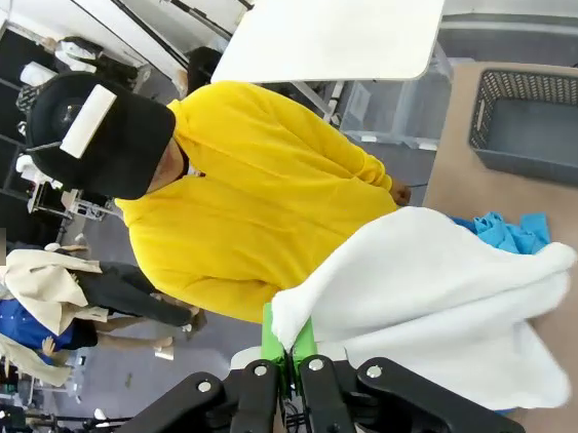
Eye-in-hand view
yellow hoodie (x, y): (268,190)
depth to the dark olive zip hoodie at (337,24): can't see any dark olive zip hoodie
